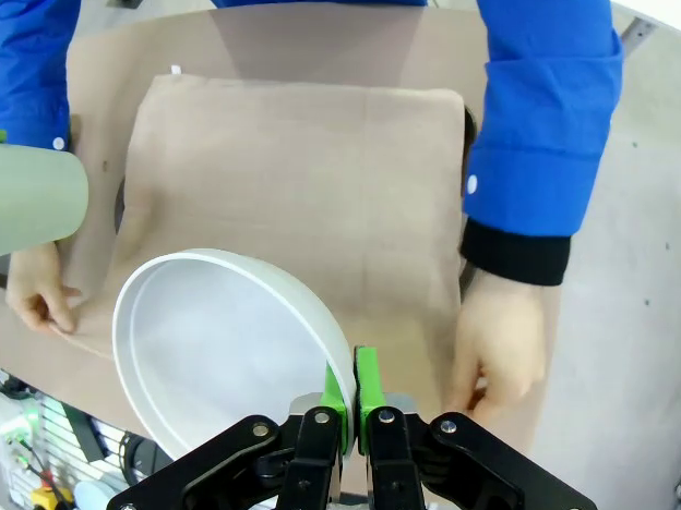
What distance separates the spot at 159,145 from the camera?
Approx. 17.2 in
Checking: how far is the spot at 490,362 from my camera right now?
Approx. 10.4 in
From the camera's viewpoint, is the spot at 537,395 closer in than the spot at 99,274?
Yes
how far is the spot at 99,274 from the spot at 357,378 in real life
Approx. 18.3 in
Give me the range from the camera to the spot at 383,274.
Approx. 15.9 in
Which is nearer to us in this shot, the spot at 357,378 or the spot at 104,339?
The spot at 357,378
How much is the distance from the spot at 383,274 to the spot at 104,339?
Approx. 14.8 in
